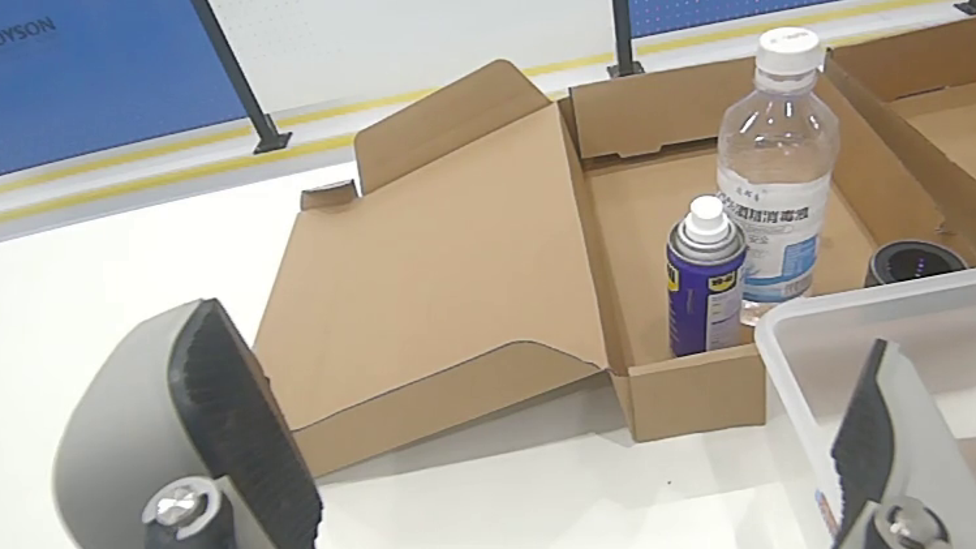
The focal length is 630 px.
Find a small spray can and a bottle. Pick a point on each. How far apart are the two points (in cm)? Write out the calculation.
Small spray can: at (705, 245), depth ≈ 33.2 cm
Bottle: at (781, 136), depth ≈ 31.8 cm
Gap across the image ≈ 6.6 cm
Depth gap = 33.2 - 31.8 = 1.4 cm
Straight-line distance = √(gap across the image² + depth gap²) = √(6.6² + 1.4²) = 6.7 cm
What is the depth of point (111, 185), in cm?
246.7
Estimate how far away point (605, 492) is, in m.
0.355
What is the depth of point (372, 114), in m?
2.492
